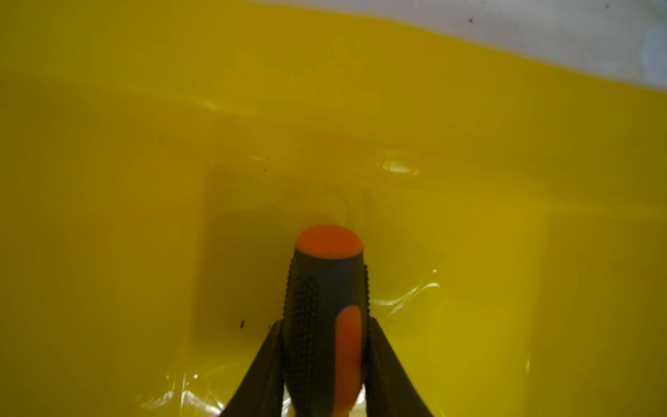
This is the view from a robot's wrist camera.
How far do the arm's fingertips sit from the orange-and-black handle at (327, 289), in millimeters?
33
